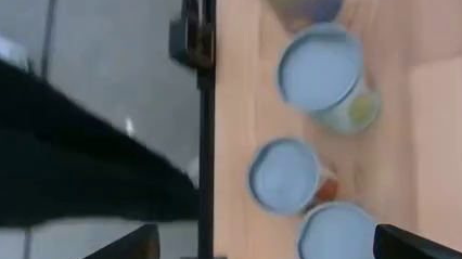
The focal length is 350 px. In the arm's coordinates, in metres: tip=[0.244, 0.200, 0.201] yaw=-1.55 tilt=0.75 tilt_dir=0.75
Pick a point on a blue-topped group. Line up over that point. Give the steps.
Blue-topped group: at (338, 245)
Where the gripper would land: (385, 238)
Error right in the image ≈ -0.022 m
Error up in the image ≈ -0.005 m
Image right, in the arm's axes = (cos(yaw), sin(yaw)) = (cos(-1.55), sin(-1.55)) = (0.021, -1.000)
Image up, in the arm's axes = (-sin(yaw), cos(yaw)) = (1.000, 0.021)
Move = error right · image right + error up · image up = -0.022 · (0.021, -1.000) + (-0.005) · (1.000, 0.021) = (-0.005, 0.022) m
New position = tip + move = (0.244, 0.200) + (-0.005, 0.022) = (0.239, 0.222) m
Distance to move = √((-0.005)² + 0.022²) = 0.023 m
Lined up before moving (within 0.02 m)? 0.023 ≥ 0.02, so no
